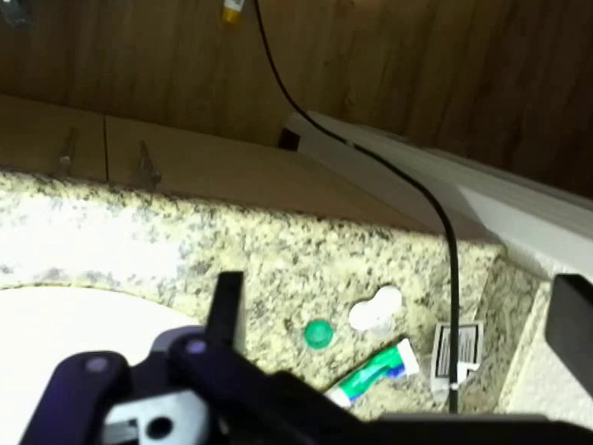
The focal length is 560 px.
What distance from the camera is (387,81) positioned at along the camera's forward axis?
1520 millimetres

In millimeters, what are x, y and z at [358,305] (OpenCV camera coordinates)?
(70, 95, 634)

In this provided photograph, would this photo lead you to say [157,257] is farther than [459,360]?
No

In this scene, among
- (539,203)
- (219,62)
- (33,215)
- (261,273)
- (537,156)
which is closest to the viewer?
(33,215)

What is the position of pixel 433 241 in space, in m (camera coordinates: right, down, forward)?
(0.159, 0.022, 0.649)

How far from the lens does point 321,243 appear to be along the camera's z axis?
0.596 meters

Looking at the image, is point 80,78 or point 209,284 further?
point 80,78

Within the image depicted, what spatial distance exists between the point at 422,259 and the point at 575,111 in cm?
136.2

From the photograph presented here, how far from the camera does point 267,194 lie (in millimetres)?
669

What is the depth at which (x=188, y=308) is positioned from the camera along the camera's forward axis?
564 mm

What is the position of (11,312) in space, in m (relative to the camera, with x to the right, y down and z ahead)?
(-0.254, 0.081, 0.497)

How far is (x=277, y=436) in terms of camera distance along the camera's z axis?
0.279 feet

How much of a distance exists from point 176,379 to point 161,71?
1.315 m

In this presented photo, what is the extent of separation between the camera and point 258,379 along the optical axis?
0.097 metres

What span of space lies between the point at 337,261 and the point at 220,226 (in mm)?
139

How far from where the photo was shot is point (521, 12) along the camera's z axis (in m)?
1.578

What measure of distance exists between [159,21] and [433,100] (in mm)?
768

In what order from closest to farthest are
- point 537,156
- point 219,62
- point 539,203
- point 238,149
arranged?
point 539,203
point 238,149
point 219,62
point 537,156

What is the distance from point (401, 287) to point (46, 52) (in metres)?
1.010

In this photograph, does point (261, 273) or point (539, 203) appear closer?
point (261, 273)

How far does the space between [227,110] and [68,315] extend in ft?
3.155

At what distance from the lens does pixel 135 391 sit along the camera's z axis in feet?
0.359

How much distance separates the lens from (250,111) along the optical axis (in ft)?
4.667
